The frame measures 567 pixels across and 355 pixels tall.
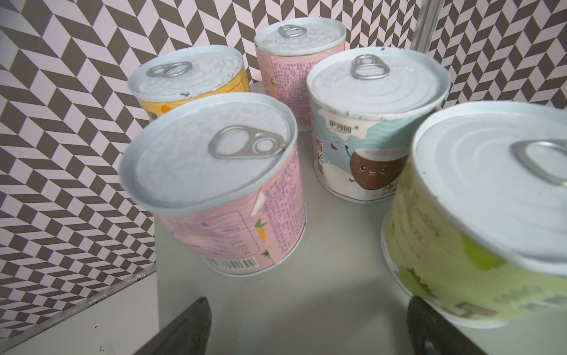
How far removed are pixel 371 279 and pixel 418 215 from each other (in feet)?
0.163

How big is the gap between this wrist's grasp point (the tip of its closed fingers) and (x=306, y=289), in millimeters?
13

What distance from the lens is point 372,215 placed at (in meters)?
0.131

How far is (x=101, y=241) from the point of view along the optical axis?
410 mm

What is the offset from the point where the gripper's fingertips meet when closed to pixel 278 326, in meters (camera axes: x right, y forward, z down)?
(-0.013, 0.004, 0.010)

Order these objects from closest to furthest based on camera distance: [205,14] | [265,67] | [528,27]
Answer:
1. [265,67]
2. [205,14]
3. [528,27]

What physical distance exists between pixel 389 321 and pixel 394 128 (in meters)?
0.087

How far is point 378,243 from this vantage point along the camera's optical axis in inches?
4.71

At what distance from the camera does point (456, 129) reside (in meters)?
0.084

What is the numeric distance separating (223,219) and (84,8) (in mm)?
343

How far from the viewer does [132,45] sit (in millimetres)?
264

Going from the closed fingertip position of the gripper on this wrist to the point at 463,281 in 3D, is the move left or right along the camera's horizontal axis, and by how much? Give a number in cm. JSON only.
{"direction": "right", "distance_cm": 5.5}

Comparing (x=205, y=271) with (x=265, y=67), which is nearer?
(x=205, y=271)

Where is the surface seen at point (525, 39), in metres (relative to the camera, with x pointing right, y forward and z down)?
(0.410, 0.369, -0.275)

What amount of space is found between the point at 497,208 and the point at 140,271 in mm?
674

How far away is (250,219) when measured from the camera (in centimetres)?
7.8

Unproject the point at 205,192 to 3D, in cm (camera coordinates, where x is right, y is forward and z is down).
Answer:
(-3.6, 7.1, 0.0)

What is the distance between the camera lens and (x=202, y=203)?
6.8 cm

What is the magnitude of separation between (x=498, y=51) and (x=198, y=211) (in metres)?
0.618

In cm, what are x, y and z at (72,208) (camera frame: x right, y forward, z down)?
(-41.1, 34.7, 2.4)

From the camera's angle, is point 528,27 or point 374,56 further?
point 528,27

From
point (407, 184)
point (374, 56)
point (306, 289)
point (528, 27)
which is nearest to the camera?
point (407, 184)

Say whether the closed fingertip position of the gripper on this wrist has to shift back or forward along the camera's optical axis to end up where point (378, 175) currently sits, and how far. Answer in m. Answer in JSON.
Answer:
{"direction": "forward", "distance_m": 0.022}

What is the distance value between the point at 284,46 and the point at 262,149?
0.366 feet

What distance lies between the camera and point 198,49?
0.155 m

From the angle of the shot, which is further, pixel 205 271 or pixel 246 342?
pixel 205 271

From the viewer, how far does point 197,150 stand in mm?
87
